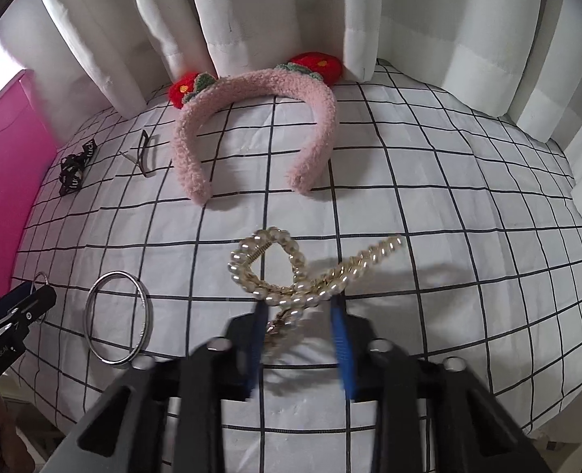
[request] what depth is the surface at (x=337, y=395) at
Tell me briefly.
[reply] I'd say 11.2cm.
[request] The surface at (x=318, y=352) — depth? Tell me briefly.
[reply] Maybe 12.5cm.
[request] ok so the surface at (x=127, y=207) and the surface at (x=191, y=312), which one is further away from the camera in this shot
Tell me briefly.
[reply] The surface at (x=127, y=207) lies farther out.
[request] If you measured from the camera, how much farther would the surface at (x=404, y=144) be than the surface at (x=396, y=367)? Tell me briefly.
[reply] Something like 12.5cm.
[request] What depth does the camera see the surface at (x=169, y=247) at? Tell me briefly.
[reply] That's 16.4cm.
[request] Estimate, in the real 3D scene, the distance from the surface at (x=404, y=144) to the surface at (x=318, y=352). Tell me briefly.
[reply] I get 17.6cm.
